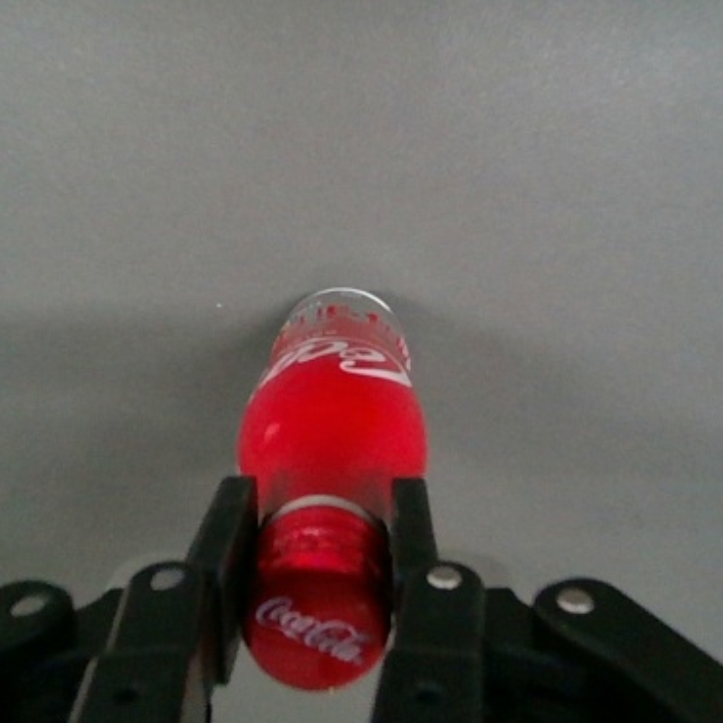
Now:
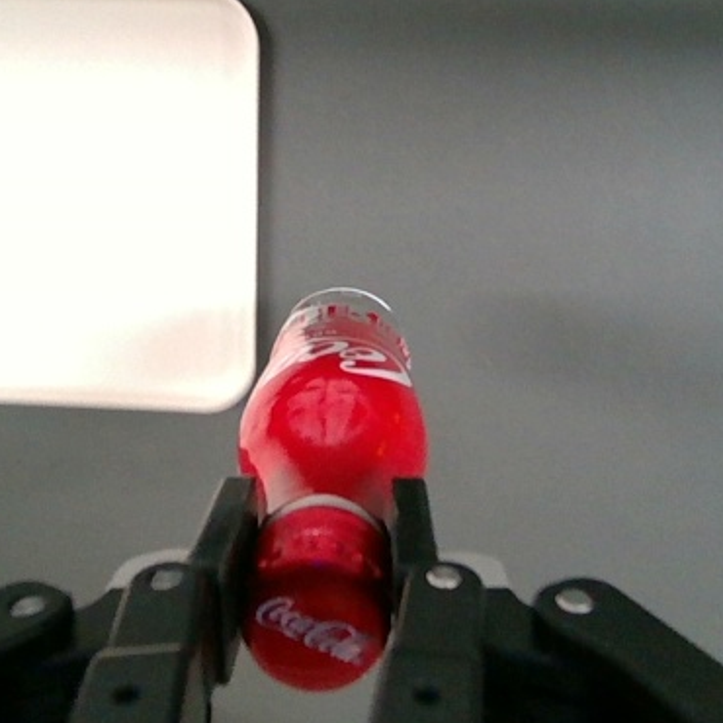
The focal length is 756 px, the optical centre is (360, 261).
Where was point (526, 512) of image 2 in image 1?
hidden
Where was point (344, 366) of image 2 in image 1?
moved
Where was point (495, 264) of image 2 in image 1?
[222, 152]
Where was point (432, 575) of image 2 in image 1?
on the gripper
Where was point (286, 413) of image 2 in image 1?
moved
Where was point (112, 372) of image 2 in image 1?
out of view
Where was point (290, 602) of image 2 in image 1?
moved
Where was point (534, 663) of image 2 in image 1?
on the gripper
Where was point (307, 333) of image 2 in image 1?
moved
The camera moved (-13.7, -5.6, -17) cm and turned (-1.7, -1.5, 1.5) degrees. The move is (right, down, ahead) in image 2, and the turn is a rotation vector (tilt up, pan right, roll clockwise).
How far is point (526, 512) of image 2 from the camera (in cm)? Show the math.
Match in image 1: hidden, so can't triangulate
Estimated depth ≈ 51.2 cm
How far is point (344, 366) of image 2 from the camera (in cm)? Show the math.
Match in image 1: it moved, so can't triangulate
Estimated depth ≈ 18.2 cm
